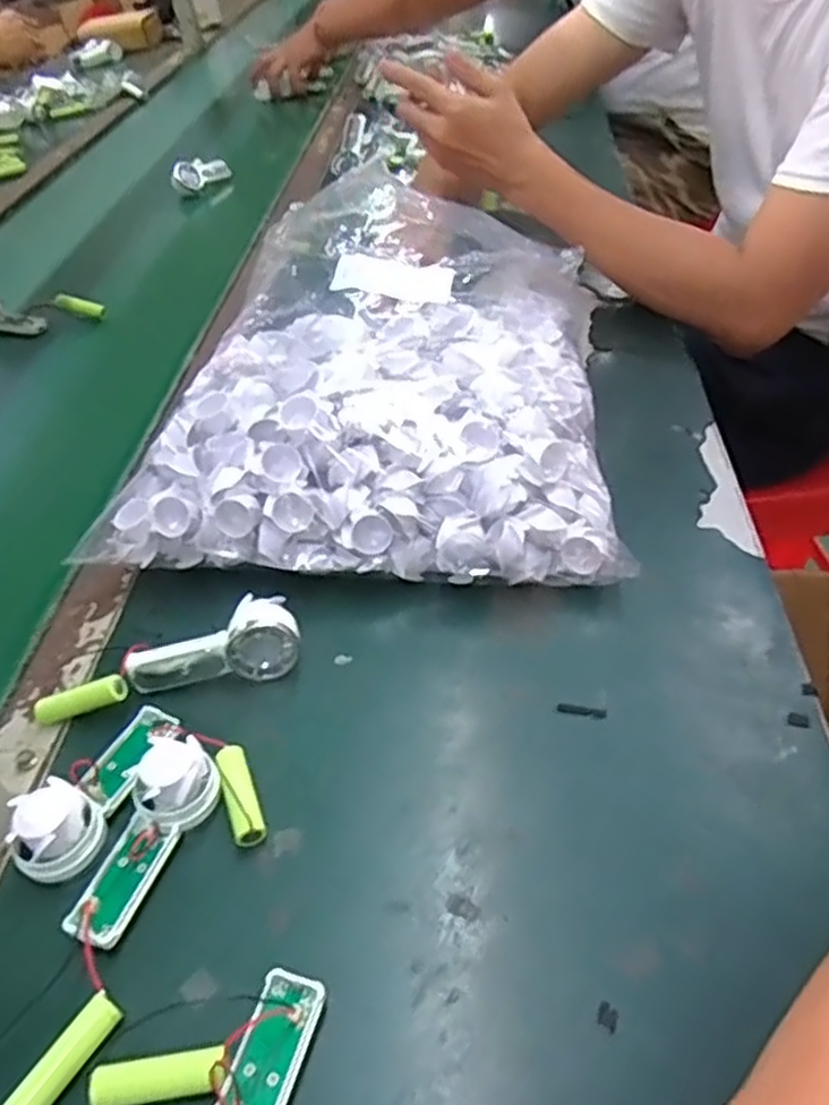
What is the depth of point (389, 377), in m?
0.523
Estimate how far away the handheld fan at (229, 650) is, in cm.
45.2
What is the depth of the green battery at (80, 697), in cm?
43.6
